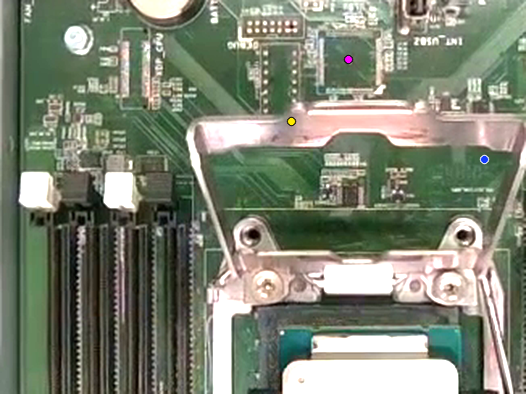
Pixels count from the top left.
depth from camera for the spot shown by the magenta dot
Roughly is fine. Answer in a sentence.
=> The z-distance from the camera to the spot shown by the magenta dot is 17 centimeters.
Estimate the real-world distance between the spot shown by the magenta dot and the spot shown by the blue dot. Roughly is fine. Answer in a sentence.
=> distance from the spot shown by the magenta dot to the spot shown by the blue dot is roughly 4 centimeters
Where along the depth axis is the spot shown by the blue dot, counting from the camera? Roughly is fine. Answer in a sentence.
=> The depth of the spot shown by the blue dot is 16 centimeters.
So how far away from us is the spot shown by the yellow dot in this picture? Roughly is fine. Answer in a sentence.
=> The picture puts the spot shown by the yellow dot at a depth of 17 centimeters.
